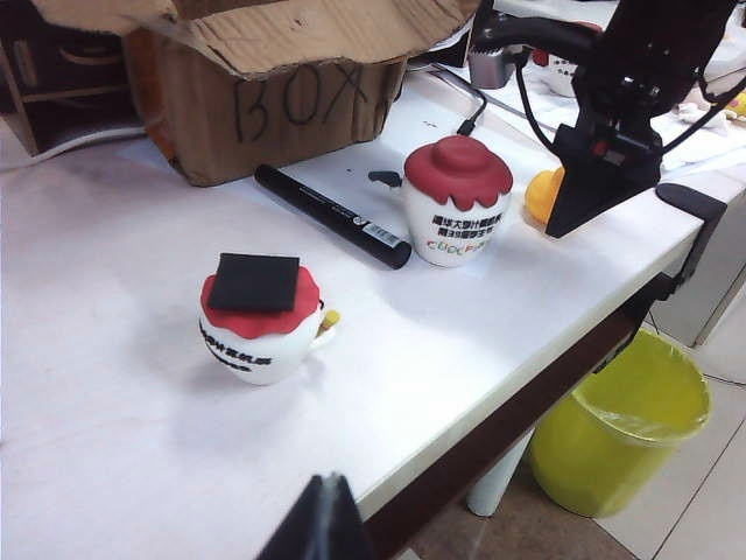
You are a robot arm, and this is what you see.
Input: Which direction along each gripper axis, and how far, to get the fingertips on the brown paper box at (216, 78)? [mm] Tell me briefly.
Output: It's 98mm left, 29mm up and 286mm forward.
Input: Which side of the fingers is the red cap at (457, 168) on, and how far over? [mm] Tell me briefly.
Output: Best guess: 48mm right.
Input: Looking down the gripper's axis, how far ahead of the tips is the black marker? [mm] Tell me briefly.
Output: Looks like 245mm.
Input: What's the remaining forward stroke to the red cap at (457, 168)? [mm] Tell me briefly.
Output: 221mm from the fingertips.
